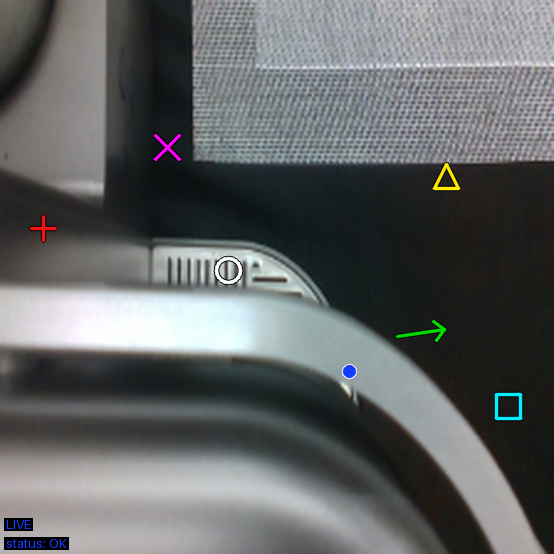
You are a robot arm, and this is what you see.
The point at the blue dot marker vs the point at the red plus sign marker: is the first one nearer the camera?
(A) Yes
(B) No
A

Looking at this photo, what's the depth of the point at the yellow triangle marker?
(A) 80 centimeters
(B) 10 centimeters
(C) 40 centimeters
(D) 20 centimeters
C

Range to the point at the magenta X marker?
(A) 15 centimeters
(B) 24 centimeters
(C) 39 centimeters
C

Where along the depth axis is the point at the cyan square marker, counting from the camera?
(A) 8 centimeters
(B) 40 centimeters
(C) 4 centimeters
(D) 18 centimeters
B

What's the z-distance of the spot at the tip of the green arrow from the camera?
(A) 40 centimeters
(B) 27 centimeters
A

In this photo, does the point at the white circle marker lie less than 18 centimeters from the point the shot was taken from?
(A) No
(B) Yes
A

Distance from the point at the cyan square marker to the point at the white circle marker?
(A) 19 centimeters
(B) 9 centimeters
A

